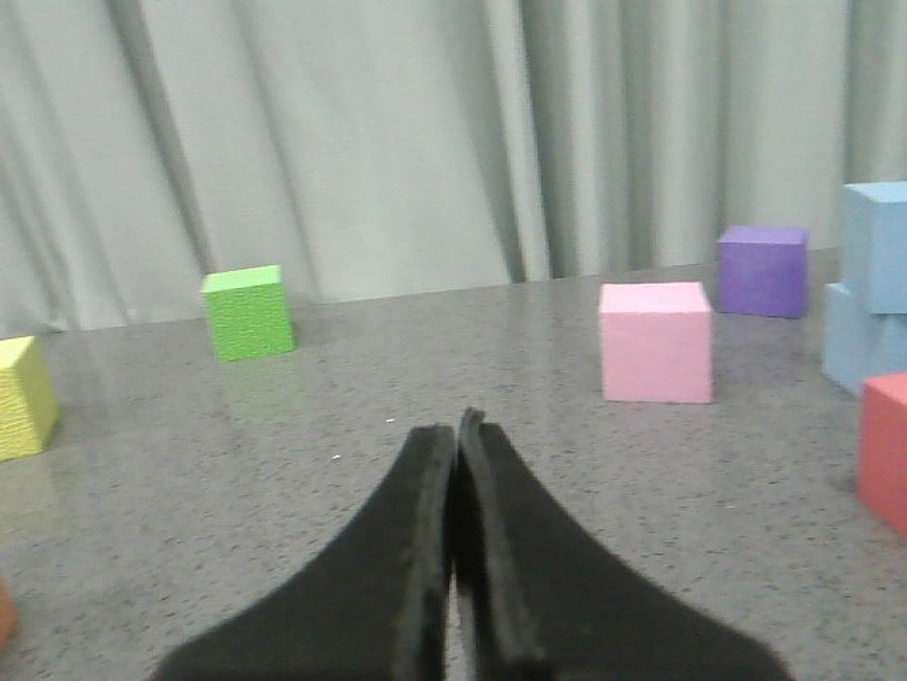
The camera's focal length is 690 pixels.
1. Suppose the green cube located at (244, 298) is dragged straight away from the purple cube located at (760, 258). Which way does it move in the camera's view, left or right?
left
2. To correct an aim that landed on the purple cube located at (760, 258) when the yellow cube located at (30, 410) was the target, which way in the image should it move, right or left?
left
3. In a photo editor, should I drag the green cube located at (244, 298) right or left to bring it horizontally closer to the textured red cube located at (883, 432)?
right
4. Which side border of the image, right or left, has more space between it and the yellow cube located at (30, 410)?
right
